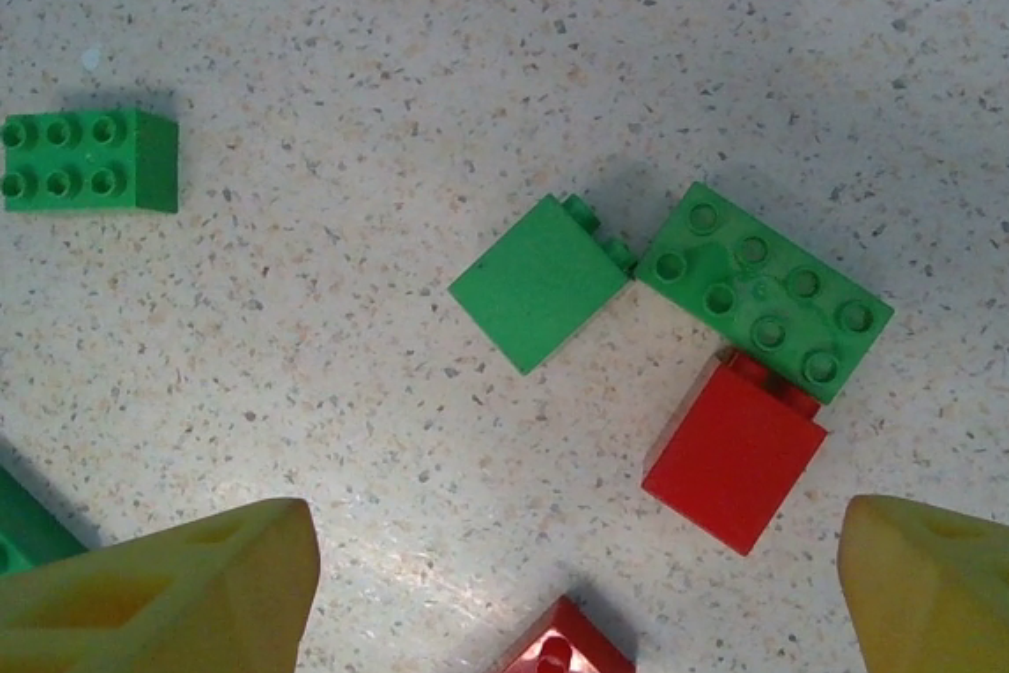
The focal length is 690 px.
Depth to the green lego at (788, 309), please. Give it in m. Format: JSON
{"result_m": 0.185}

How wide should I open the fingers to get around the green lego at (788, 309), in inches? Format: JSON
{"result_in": 1.2}

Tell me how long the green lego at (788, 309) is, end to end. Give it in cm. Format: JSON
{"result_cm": 6.2}

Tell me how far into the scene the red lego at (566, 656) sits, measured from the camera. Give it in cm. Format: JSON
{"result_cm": 19.2}

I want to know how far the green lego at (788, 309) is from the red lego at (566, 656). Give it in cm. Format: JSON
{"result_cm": 11.4}

